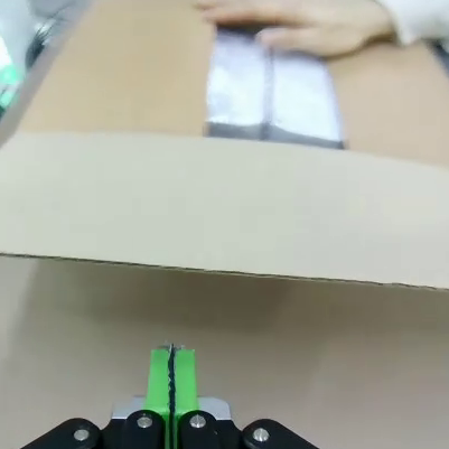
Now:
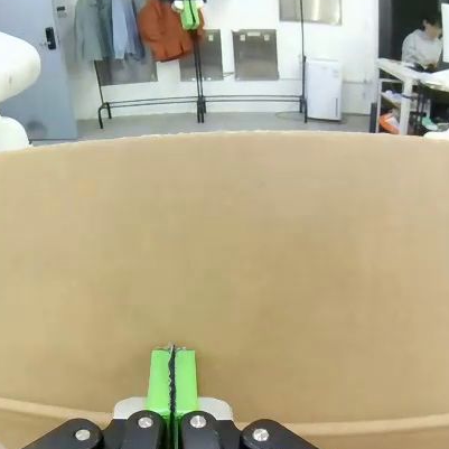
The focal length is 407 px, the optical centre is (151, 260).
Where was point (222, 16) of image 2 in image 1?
out of view
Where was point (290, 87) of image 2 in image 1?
out of view
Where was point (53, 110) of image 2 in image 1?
out of view
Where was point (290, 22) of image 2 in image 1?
out of view
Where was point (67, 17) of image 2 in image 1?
out of view
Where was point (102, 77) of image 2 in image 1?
out of view
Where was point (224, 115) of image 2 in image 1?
out of view
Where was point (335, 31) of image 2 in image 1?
out of view
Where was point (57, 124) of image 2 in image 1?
out of view
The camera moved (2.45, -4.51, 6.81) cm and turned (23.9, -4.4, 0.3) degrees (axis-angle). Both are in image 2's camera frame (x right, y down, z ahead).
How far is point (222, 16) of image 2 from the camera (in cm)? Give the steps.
Match in image 1: out of view, so can't triangulate
Depth ≈ 340.9 cm
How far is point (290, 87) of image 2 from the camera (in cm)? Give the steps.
Match in image 1: out of view, so can't triangulate
Depth ≈ 369.5 cm
